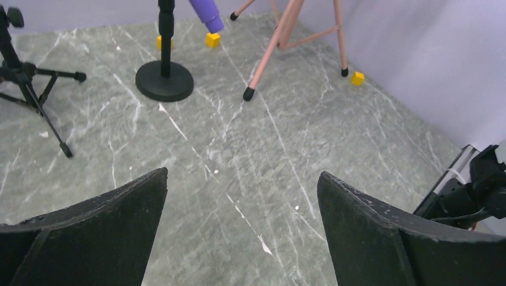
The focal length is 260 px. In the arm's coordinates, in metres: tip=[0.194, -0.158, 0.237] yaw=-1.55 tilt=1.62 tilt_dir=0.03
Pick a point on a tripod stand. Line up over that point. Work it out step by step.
Tripod stand: at (18, 71)
Where the gripper would land: (196, 278)
Gap right in the image ≈ -0.272 m
Gap up in the image ≈ 0.203 m
Image right, in the arm's axes = (cos(yaw), sin(yaw)) = (cos(-1.55), sin(-1.55)) = (0.021, -1.000)
Image up, in the arm's axes = (-sin(yaw), cos(yaw)) = (1.000, 0.021)
Move = gap right * image right + gap up * image up = -0.272 * (0.021, -1.000) + 0.203 * (1.000, 0.021) = (0.197, 0.276) m
Target = tip + move = (0.194, -0.158) + (0.197, 0.276) = (0.391, 0.118) m
Length of the move = sqrt(0.197^2 + 0.276^2) = 0.339 m
Lined up before the move (within 0.02 m)? 0.339 >= 0.02, so no
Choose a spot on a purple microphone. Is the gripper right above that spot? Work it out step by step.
Purple microphone: at (211, 21)
Where the gripper would land: (196, 278)
Gap right in the image ≈ -0.044 m (as if seen from straight overhead; perspective puts the point's pixel right of the landing spot)
Gap up in the image ≈ 0.316 m
Image right, in the arm's axes = (cos(yaw), sin(yaw)) = (cos(-1.55), sin(-1.55)) = (0.021, -1.000)
Image up, in the arm's axes = (-sin(yaw), cos(yaw)) = (1.000, 0.021)
Move = gap right * image right + gap up * image up = -0.044 * (0.021, -1.000) + 0.316 * (1.000, 0.021) = (0.315, 0.051) m
Target = tip + move = (0.194, -0.158) + (0.315, 0.051) = (0.509, -0.107) m
Length of the move = sqrt(0.315^2 + 0.051^2) = 0.319 m
Lined up (within 0.02 m)? 0.319 >= 0.02, so no
